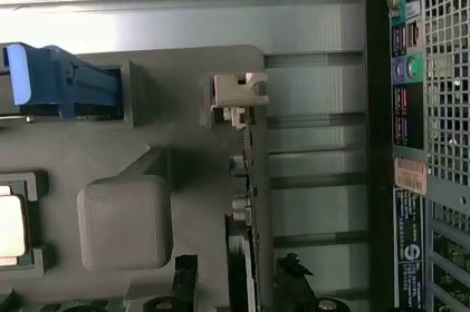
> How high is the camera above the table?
0.286m
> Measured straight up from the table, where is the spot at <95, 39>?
0.000m
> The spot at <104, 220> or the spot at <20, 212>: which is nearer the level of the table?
the spot at <20, 212>
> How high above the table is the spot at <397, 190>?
0.018m
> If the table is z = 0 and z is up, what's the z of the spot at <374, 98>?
0.018m
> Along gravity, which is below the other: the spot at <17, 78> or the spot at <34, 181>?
the spot at <34, 181>
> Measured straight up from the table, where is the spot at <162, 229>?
0.145m
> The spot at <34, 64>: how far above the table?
0.164m
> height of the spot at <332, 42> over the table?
0.000m
